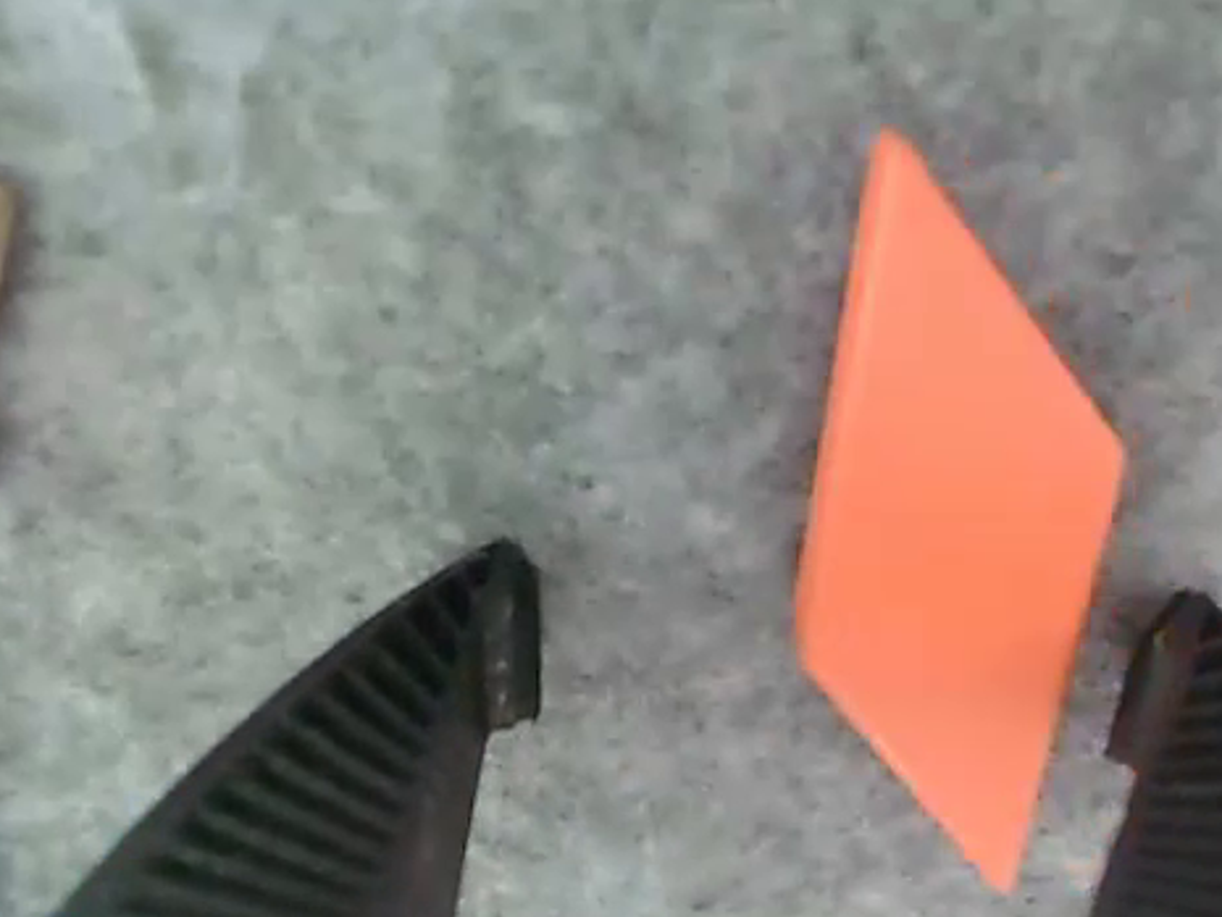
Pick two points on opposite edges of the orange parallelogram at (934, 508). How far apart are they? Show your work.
Real size ~ 2.9 cm
Endpoints: (813, 488), (1108, 538)
Size in pixels = sqrt((1108 - 813)**2 + (538 - 488)**2) = 299 px
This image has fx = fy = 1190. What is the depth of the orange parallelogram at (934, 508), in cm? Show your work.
Depth = focal length * real size / size in pixels = 1190 * 2.9 / 299 = 11.5 cm
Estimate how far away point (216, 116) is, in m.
0.107
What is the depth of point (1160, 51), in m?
0.100
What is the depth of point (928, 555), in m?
0.115
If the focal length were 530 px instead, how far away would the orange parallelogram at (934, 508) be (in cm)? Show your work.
Depth = focal length * real size / size in pixels = 530 * 2.9 / 299 = 5.1 cm
